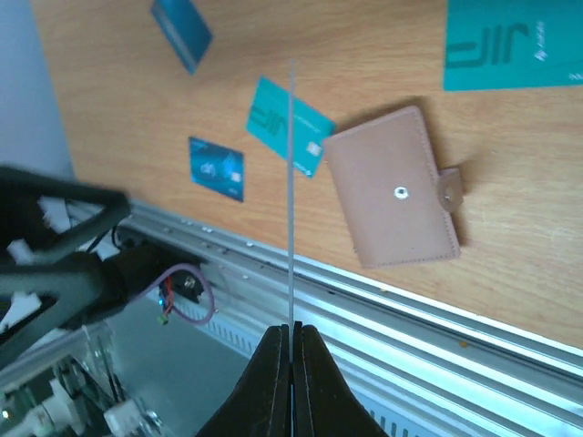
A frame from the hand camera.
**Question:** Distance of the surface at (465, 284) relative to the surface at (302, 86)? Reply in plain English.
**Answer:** Close to 0.191 m.

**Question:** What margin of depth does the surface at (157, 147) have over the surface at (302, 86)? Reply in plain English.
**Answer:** It's 0.157 m deeper.

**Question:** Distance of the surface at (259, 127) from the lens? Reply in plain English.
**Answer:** Close to 0.324 m.

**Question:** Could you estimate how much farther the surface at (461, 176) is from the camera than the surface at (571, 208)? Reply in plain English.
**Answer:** Just about 0.032 m.

